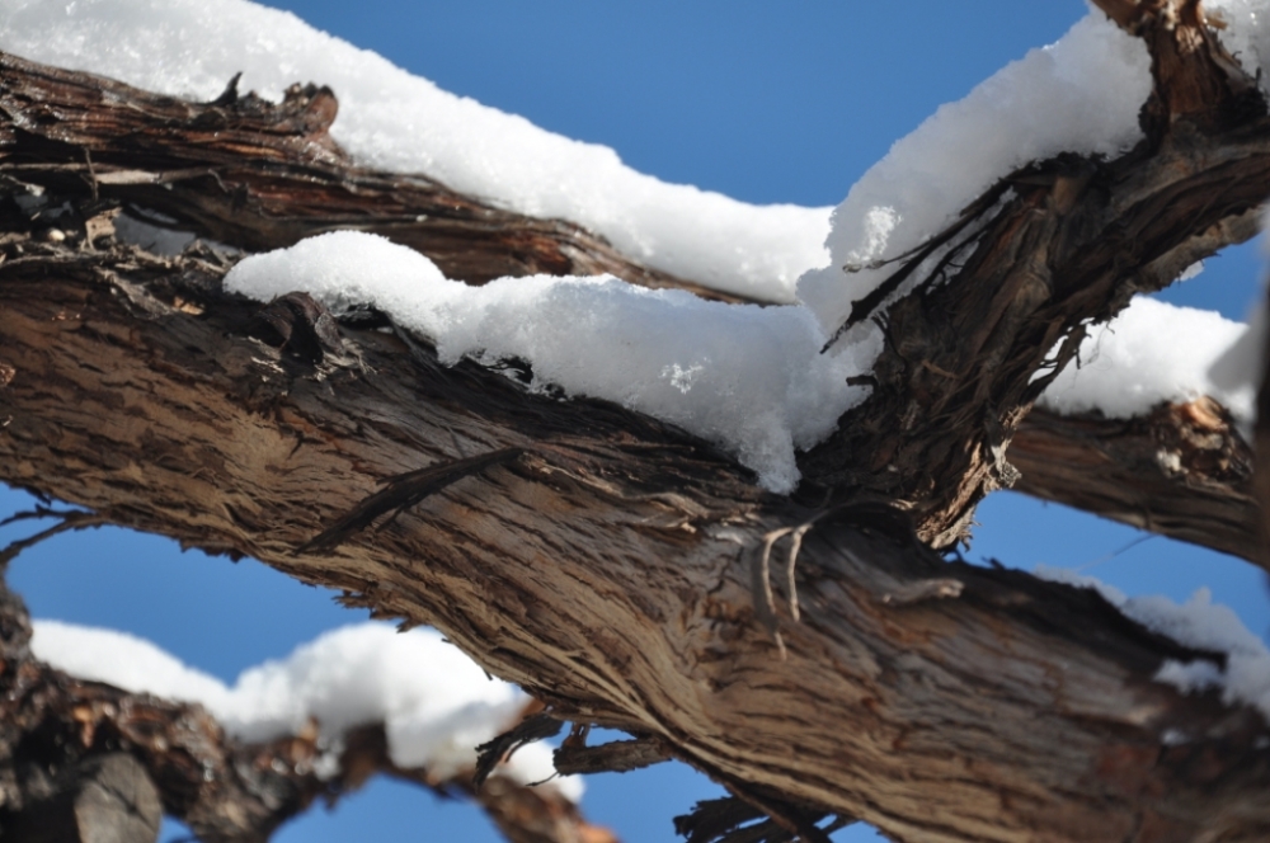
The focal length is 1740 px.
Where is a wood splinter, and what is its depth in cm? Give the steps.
Position in the image: (404, 497)
Edges: (292, 552), (523, 448)
Size in pixels = √((523 - 292)² + (552 - 448)²) = 253 px
Real size ≈ 6.0 cm
Distance from the camera = focal length · real size / size in pixels = 1740 · 6.0 / 253 = 41.3 cm
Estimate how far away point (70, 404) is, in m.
0.455
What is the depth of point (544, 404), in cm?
42.4
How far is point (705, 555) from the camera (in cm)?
38.4
